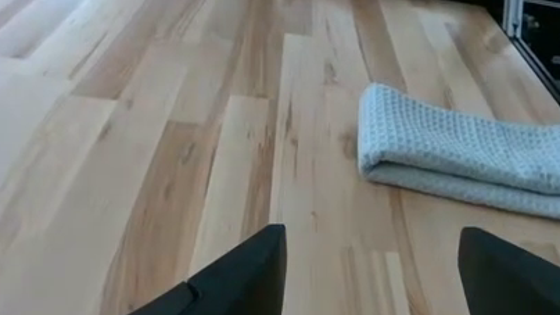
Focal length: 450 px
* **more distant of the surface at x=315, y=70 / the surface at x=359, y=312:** the surface at x=315, y=70
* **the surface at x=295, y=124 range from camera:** 15.6 in
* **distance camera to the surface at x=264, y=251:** 3.6 in
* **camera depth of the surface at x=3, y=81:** 15.5 in
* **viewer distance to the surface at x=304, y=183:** 13.0 in
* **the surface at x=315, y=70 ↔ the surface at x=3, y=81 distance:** 10.9 in
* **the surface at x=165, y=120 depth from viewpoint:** 14.8 in
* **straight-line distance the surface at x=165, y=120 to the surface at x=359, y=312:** 8.7 in
